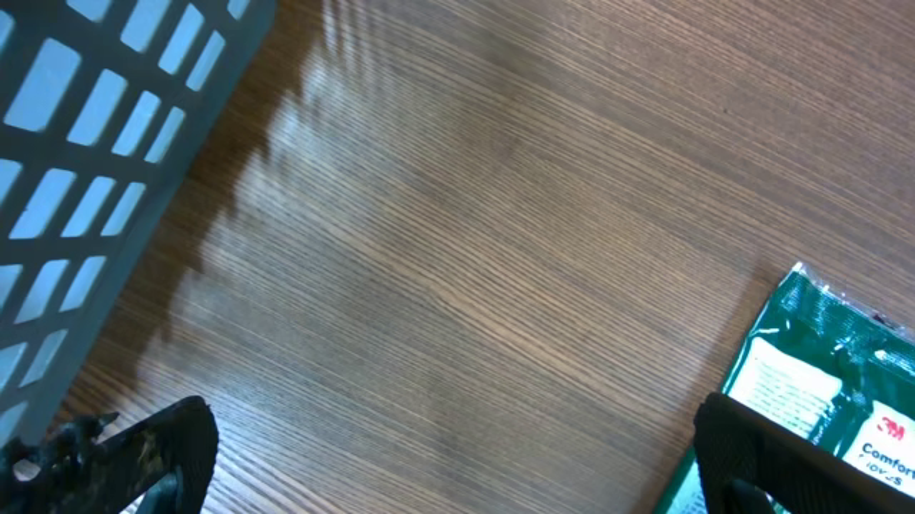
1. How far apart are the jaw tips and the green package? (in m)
roughly 0.256 m
